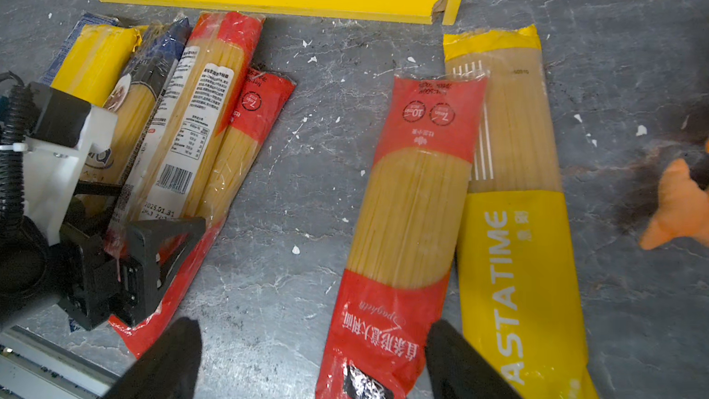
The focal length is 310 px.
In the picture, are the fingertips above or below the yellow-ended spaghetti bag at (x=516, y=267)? Below
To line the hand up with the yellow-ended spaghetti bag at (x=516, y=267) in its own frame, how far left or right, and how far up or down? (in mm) Right by 156 mm and down by 87 mm
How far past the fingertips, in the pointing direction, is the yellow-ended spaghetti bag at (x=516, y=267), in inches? 4.3 in
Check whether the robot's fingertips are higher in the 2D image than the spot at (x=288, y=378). Yes
